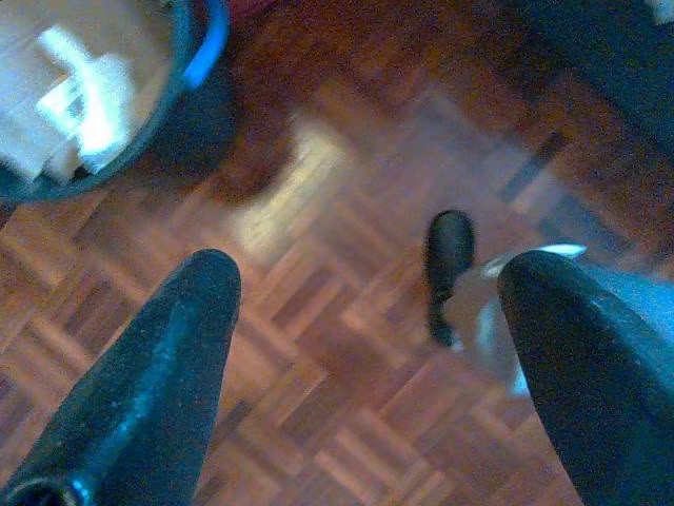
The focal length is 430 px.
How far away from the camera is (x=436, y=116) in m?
0.606

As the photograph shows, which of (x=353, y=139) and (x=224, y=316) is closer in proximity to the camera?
(x=224, y=316)

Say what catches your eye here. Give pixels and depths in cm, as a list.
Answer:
- parquet floor (348, 317): 63.8 cm

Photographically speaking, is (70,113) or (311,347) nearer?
(70,113)

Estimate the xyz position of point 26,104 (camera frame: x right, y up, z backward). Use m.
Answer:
(-0.304, 0.144, -0.417)

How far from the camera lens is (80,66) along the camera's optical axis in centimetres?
42.3

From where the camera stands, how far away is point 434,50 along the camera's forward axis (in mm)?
598

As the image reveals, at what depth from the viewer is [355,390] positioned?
2.120 ft

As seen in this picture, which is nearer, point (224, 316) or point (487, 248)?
point (224, 316)

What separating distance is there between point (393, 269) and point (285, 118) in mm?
270

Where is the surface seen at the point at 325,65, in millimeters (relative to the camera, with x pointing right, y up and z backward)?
(-17, 267, -611)

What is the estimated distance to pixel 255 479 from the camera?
0.675 m

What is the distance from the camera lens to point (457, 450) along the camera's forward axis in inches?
25.34

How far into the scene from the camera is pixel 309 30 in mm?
609

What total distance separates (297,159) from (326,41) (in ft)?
0.566

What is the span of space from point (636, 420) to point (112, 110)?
1.609 ft

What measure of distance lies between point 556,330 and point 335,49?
0.613 meters

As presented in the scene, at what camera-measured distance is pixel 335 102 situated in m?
0.615
